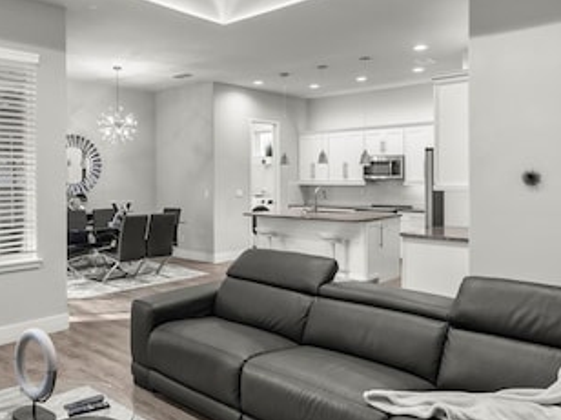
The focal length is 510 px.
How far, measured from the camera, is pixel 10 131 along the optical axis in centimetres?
415

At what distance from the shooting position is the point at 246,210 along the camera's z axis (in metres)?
8.99

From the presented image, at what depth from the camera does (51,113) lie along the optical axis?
14.4ft

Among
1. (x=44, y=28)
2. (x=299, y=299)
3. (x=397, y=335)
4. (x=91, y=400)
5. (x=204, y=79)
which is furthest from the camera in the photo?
(x=204, y=79)

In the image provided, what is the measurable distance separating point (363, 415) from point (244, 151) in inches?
270

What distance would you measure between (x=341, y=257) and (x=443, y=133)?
7.28 feet

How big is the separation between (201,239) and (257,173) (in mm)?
2461

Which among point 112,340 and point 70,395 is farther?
point 112,340

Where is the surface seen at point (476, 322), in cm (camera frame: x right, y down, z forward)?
(93, 54, 258)

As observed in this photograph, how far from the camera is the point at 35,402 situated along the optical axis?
214cm

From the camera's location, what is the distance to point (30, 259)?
434 centimetres

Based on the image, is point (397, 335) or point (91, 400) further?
point (397, 335)

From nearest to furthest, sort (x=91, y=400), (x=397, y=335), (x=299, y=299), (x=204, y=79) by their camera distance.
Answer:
(x=91, y=400) < (x=397, y=335) < (x=299, y=299) < (x=204, y=79)

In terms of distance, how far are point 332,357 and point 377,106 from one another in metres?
7.35

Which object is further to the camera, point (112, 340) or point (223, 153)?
point (223, 153)

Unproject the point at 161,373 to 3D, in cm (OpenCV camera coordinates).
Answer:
(-75, 101, 319)

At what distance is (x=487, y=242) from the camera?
424cm

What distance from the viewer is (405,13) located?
486 centimetres

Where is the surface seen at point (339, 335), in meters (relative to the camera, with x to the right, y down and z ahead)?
(0.32, 0.69, 2.94)

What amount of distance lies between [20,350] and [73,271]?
5539 mm

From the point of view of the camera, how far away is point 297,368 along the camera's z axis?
2.61 m

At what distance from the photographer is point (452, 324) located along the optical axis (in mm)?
2667

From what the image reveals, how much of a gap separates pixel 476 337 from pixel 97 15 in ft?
13.7
